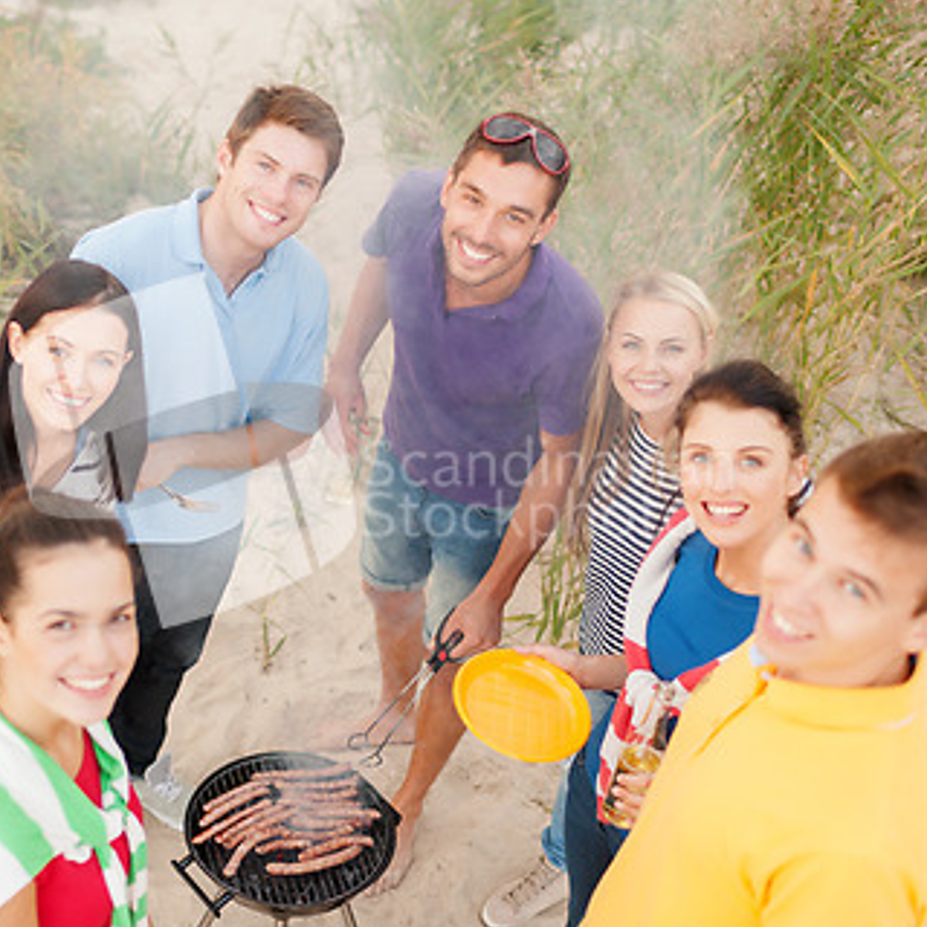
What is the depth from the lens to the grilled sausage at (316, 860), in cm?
225.2
